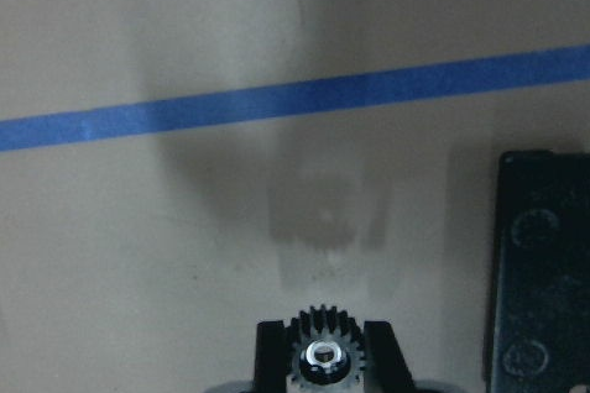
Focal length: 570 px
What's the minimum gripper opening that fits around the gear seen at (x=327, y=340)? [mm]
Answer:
Approximately 18 mm.
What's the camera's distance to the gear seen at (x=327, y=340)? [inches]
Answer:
Looks like 5.8 in.
